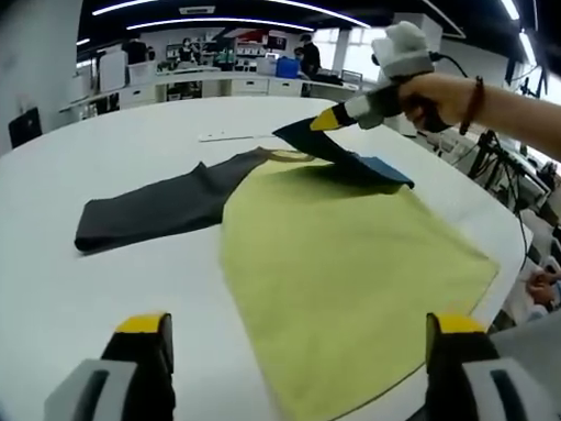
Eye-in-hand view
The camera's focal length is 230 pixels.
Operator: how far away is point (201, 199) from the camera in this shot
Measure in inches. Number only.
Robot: 12.0
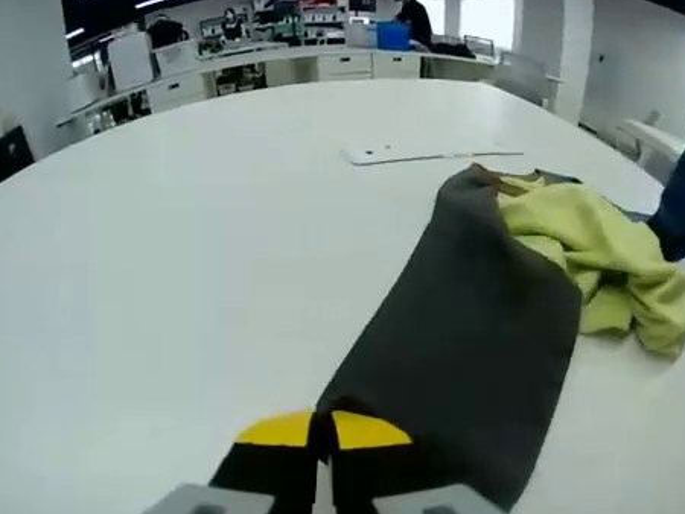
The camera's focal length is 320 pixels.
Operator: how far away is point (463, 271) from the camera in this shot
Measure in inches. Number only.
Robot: 8.6
